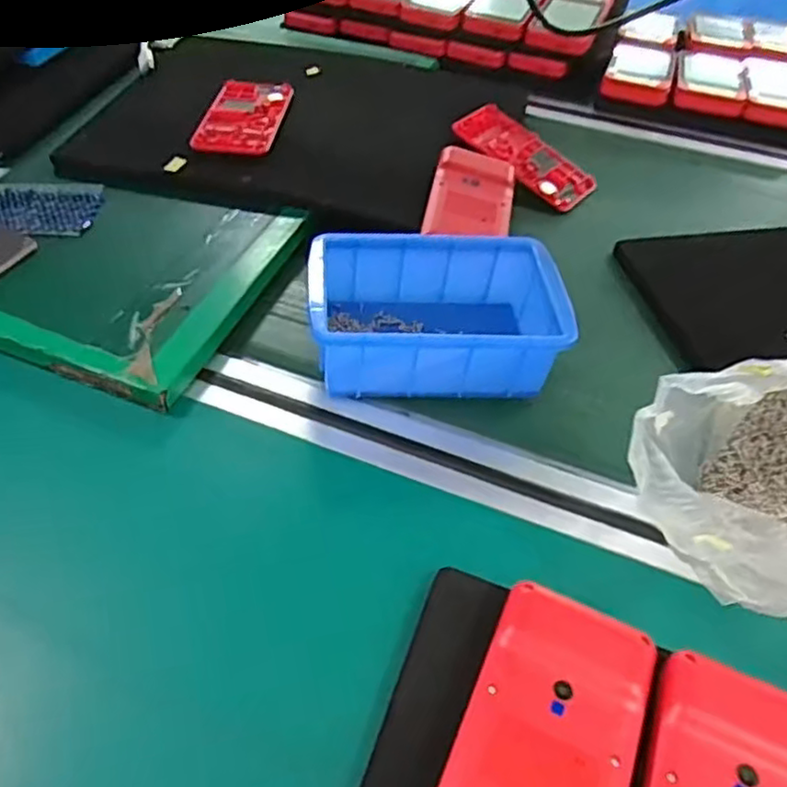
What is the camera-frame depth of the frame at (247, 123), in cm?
55.3
